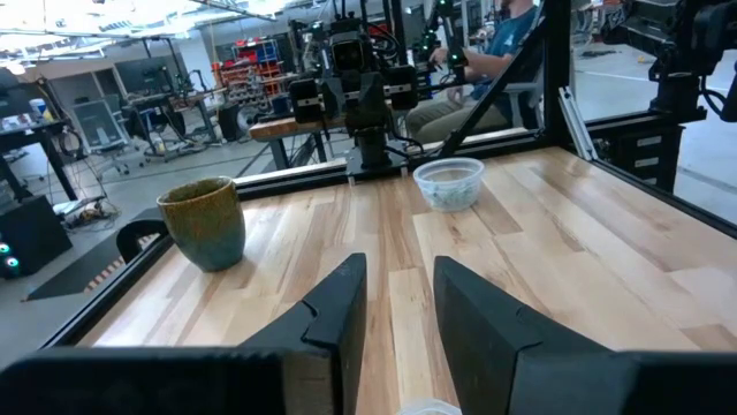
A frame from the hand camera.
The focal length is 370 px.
How long is it, the brown opaque cup?
A: 23.1 in B: 2.4 in C: 5.1 in D: 10.9 in

C

Need depth of the brown opaque cup from the camera.
A: 18.8 in B: 29.9 in C: 11.8 in

A

